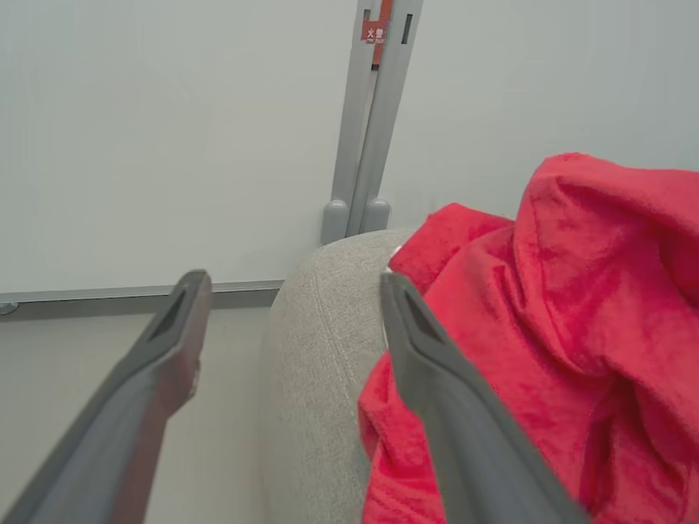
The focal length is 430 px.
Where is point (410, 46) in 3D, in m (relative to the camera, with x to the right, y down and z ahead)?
(0.078, -0.280, 0.564)

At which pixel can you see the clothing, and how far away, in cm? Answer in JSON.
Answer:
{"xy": [592, 301], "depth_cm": 19.8}

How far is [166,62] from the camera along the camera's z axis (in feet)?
1.577

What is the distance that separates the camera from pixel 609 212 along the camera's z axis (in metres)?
0.204

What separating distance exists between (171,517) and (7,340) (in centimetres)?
41.1

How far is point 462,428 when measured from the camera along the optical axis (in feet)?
0.238

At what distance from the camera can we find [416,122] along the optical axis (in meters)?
0.632

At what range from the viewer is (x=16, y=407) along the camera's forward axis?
537 millimetres

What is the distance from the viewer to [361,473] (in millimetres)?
247

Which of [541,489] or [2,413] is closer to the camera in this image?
[541,489]

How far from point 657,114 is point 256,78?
636 mm

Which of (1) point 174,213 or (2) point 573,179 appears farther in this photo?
(1) point 174,213

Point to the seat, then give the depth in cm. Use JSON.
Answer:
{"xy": [314, 355], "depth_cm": 31.8}

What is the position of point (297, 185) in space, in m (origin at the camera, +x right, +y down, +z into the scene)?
(-0.079, -0.114, 0.636)

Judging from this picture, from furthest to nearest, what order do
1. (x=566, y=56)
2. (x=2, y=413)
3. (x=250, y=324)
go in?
(x=250, y=324) → (x=566, y=56) → (x=2, y=413)

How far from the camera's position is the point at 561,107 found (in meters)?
0.680

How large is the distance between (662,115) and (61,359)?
40.53 inches

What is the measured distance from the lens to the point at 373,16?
53.0cm

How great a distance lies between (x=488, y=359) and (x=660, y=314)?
6.7cm
